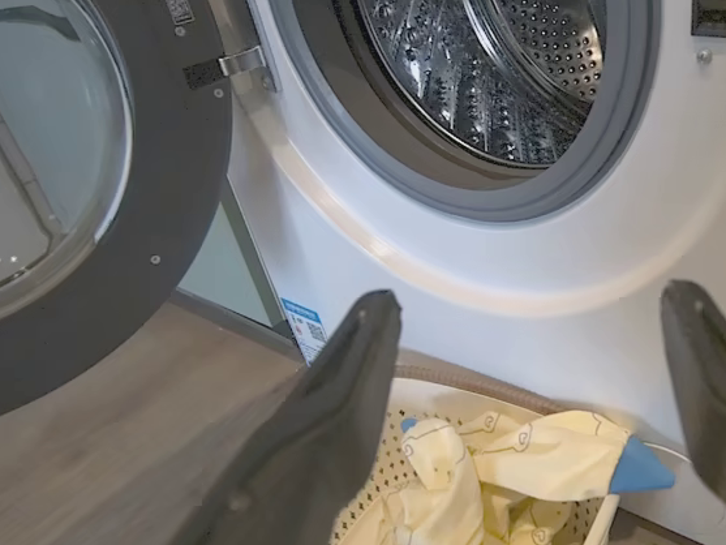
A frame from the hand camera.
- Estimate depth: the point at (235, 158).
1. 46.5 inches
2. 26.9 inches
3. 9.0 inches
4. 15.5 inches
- 2.
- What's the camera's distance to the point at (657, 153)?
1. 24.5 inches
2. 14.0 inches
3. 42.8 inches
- 2.
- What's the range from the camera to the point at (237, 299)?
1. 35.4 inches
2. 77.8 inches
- 1.
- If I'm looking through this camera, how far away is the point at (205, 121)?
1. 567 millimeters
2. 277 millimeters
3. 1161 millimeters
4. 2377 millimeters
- 1.
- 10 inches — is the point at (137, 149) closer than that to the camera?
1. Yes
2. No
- 2.
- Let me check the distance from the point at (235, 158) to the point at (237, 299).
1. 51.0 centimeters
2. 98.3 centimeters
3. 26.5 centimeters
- 3.
